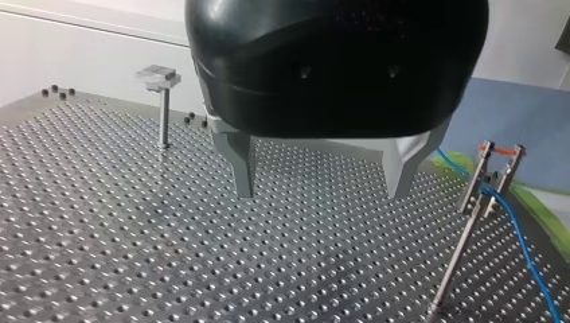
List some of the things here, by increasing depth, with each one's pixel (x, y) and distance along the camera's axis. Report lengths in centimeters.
- metal rod stand: [504, 181]; 32.7 cm
- metal rod stand: [164, 105]; 56.4 cm

